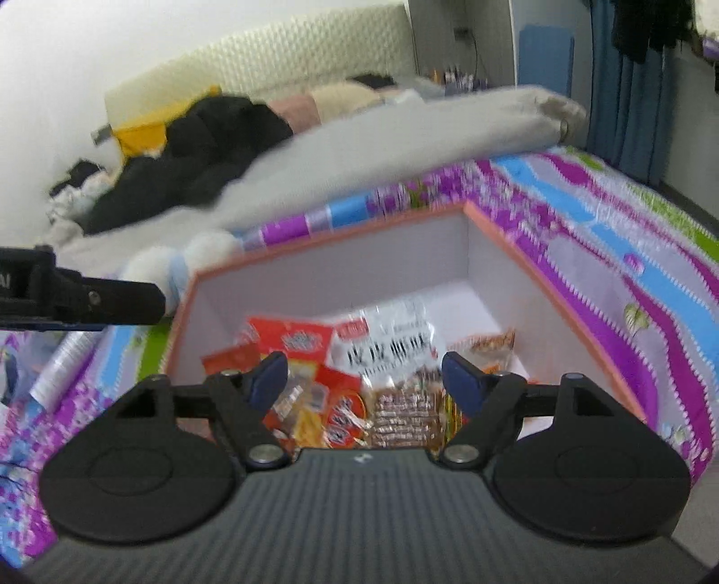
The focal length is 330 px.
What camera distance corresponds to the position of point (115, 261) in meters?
0.57

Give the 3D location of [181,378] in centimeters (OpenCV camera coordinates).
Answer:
(-17.1, 9.4, 26.7)

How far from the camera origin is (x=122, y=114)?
1.37 meters

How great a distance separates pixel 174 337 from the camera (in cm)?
28.1

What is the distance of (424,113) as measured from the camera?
0.81 meters

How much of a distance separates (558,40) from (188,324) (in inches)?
70.04

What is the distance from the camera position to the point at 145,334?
0.46 meters

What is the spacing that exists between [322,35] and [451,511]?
6.517 feet

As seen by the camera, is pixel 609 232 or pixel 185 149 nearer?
pixel 609 232

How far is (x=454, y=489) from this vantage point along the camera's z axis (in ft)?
0.15

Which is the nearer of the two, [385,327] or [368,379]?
[368,379]

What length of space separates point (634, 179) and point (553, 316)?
87.32 inches

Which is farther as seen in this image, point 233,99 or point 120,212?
point 233,99

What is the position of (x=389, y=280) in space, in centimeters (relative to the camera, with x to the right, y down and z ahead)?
(3.1, 0.4, 42.2)

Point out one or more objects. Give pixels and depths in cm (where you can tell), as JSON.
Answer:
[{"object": "open pink-rimmed box", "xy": [553, 288]}, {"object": "brown pack", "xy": [405, 416], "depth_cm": 25.4}]

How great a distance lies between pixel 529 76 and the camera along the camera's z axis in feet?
4.50

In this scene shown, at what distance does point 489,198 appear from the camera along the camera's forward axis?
57.8 cm

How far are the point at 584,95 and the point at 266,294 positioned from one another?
2.33 meters
